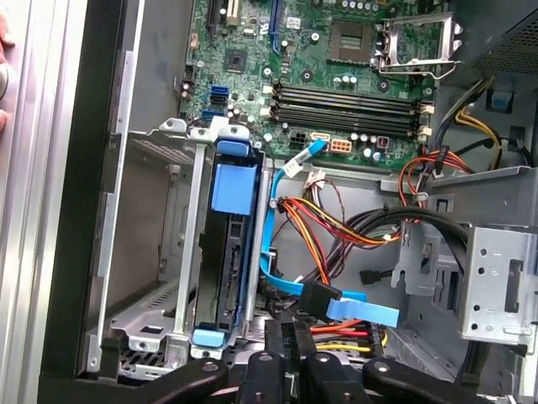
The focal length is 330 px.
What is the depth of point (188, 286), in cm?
18.7
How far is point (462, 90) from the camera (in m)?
0.329
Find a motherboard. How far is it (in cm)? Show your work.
Location: (284, 67)
Endpoints: (183, 80), (434, 85)
Size in pixels = sqrt((434 - 183)^2 + (85 - 80)^2) = 251 px
True size: about 24.2 cm
Depth = focal length * true size / size in pixels = 330 * 24.2 / 251 = 31.8 cm
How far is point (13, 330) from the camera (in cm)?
34.4
